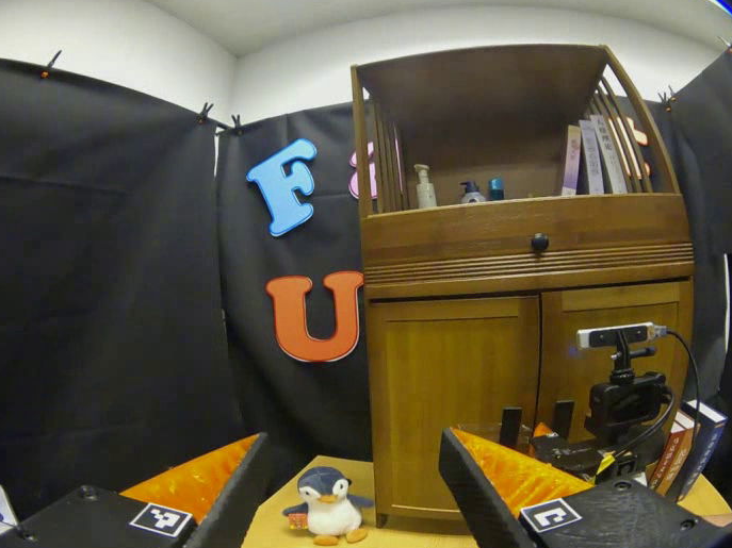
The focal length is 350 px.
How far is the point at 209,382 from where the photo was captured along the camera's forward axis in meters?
0.879

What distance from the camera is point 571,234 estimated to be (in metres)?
0.420

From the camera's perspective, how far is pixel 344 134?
3.307 ft

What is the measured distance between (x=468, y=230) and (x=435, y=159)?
17.55 inches

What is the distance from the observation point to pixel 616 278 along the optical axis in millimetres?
390

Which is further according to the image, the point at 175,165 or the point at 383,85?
the point at 175,165

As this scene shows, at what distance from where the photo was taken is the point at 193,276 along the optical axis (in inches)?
36.06

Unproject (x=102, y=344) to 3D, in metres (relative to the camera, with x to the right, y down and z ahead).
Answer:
(-0.637, 0.185, 0.628)

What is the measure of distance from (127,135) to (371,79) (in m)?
0.707

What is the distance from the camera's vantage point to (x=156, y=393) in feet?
2.365

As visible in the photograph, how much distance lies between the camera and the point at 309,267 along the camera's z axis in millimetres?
998

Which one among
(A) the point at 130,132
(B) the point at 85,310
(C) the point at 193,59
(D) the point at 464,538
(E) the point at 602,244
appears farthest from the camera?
(C) the point at 193,59

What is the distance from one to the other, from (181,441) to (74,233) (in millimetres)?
688

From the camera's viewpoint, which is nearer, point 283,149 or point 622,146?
point 622,146

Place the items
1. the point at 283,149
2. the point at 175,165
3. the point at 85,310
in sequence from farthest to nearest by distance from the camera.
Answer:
the point at 283,149 → the point at 175,165 → the point at 85,310

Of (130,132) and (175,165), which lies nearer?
(130,132)

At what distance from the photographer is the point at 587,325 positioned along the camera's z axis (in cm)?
40.7

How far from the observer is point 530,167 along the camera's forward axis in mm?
754

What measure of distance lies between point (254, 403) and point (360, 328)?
1.543ft

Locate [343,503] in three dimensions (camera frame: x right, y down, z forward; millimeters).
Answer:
(-41, 493, 506)

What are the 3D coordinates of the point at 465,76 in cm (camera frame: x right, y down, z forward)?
(21.6, -49.2, 60.4)

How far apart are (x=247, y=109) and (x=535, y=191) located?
1.511 metres

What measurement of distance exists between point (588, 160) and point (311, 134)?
2.716 ft
